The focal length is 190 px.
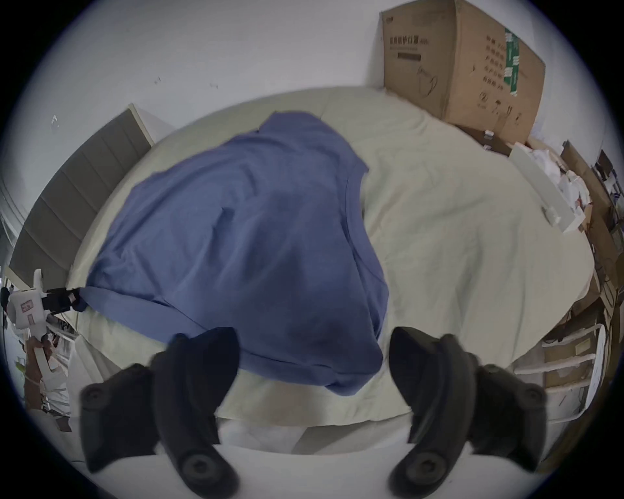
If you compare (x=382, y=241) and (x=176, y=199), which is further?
(x=176, y=199)

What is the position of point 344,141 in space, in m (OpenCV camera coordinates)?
(0.060, -0.199, 0.300)

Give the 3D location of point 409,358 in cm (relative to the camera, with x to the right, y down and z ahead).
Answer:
(5.0, 5.5, 7.5)

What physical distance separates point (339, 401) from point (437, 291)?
0.452ft

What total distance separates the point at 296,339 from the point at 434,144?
444 mm

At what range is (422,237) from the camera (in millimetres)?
189

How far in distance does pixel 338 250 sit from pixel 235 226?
0.470 feet

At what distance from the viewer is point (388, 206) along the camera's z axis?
21.8cm

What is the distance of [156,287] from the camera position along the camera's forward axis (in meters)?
0.214

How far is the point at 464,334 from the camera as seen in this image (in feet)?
0.416

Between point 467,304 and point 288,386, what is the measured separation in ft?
0.634

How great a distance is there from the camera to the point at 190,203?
0.920 ft

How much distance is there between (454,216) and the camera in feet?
0.654

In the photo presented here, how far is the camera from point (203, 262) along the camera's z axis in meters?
0.223

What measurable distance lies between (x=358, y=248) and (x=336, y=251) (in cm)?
3.0

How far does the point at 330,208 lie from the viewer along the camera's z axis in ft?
0.754

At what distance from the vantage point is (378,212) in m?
0.215

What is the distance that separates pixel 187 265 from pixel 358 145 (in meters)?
0.352

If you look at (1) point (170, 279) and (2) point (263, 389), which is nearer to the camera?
(2) point (263, 389)

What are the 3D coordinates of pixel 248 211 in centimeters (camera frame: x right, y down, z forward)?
(-9.1, -5.5, 25.0)

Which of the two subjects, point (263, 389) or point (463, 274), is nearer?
point (263, 389)

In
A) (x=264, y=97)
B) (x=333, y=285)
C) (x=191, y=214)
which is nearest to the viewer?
(x=333, y=285)

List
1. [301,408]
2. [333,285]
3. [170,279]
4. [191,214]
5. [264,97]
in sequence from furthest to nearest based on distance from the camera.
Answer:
[264,97] → [191,214] → [170,279] → [333,285] → [301,408]
